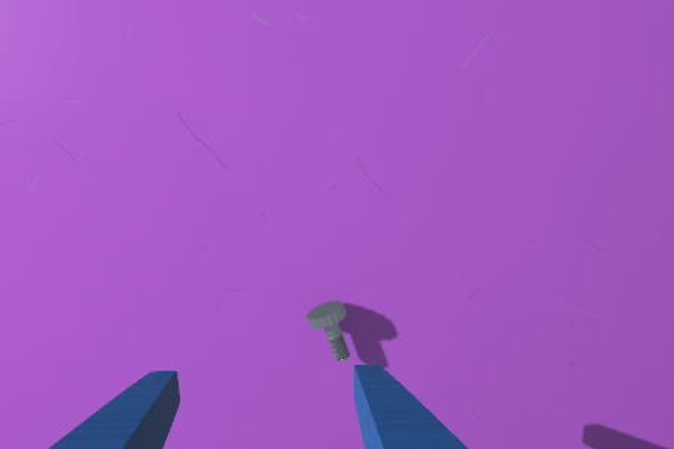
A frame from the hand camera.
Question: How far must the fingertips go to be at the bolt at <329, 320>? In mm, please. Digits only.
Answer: 85

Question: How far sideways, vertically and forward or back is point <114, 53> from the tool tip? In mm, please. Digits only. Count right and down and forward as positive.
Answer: [-72, -109, 100]

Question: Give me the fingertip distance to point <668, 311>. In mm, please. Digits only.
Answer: 218

